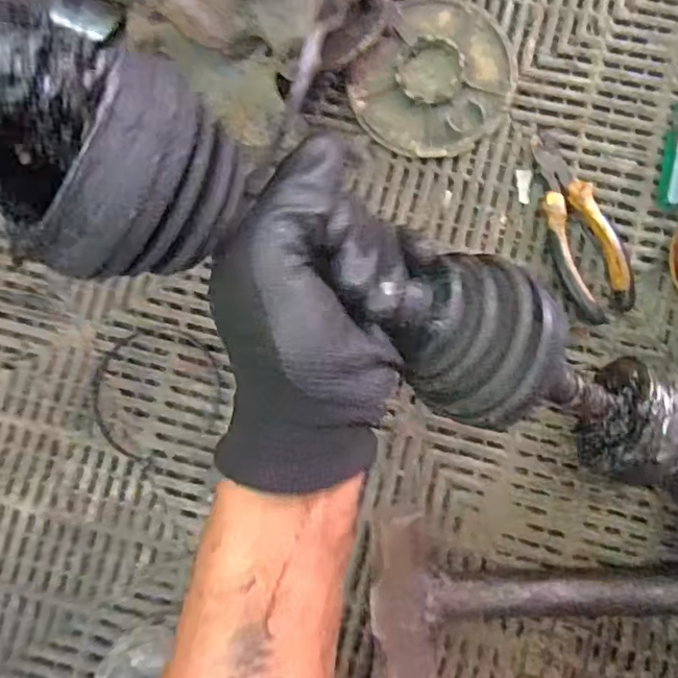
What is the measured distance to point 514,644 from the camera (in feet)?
1.64

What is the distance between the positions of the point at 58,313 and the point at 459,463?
0.36m

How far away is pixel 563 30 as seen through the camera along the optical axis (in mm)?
485

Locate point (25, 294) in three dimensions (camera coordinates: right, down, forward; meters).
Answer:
(-0.259, -0.043, 0.589)

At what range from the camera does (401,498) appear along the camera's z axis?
523mm

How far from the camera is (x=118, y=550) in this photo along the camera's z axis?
0.56m

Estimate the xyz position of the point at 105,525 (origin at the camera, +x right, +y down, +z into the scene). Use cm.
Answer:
(-17.7, 14.1, 56.5)

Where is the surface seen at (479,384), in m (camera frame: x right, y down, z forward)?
(0.068, 0.021, 0.304)

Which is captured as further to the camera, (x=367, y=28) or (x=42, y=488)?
(x=42, y=488)

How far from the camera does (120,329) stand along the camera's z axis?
1.865 feet

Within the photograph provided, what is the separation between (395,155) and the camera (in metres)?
0.52

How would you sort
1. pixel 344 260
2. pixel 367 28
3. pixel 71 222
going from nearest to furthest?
pixel 71 222
pixel 344 260
pixel 367 28

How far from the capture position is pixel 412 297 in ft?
0.97

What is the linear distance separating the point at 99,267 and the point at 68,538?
418 mm

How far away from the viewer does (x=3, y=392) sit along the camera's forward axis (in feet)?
1.91

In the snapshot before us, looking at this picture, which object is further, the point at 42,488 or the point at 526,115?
the point at 42,488

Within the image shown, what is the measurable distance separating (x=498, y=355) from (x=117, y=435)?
1.226 feet

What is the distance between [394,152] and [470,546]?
0.32 m

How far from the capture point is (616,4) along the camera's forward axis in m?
0.47

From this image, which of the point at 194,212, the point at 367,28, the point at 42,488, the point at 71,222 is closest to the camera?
the point at 71,222

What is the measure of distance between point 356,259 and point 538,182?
29.5cm

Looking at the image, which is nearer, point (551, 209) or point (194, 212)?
point (194, 212)

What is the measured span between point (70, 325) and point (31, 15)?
256 millimetres
